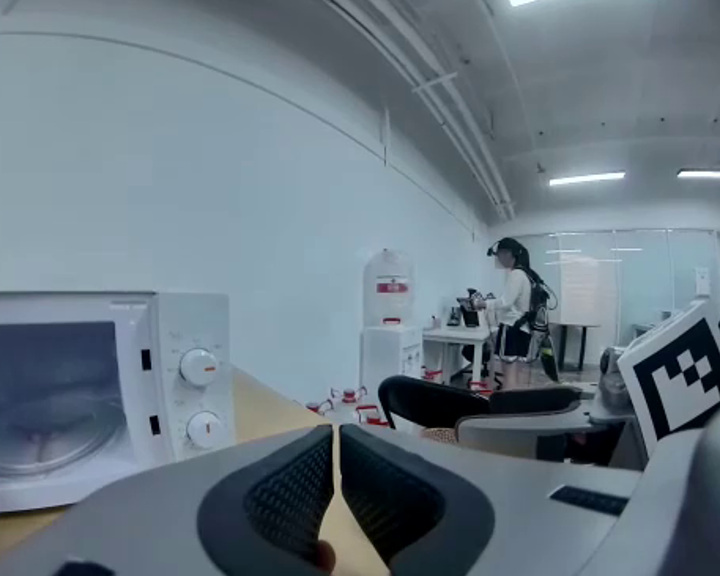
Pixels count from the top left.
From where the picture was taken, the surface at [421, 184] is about 2.33 metres away.
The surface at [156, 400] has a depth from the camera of 0.19 metres.
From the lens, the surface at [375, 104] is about 1.81 metres away.
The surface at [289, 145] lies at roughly 1.13 metres from the camera.
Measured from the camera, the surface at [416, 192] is 2.24 metres away.
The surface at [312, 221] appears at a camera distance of 1.23 metres.
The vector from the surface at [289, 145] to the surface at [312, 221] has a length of 0.42 metres.
